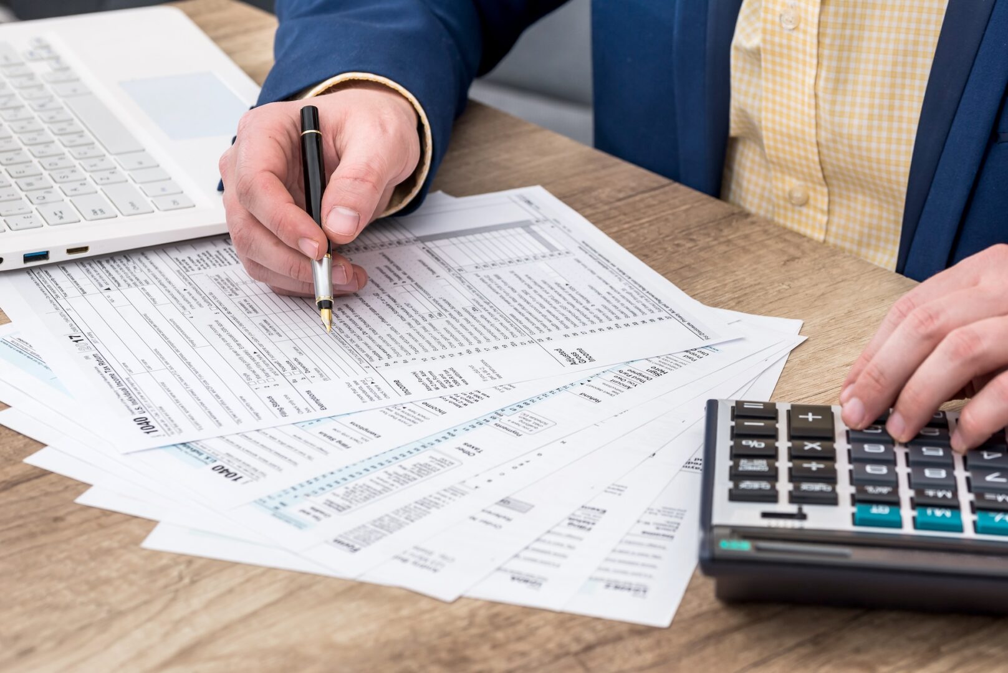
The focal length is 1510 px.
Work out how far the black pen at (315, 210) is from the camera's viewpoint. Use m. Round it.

0.74

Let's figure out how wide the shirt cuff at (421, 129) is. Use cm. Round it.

7

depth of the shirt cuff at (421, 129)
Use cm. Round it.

83

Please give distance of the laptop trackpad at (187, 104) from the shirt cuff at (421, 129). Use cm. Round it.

17

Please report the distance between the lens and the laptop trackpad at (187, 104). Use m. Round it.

0.92

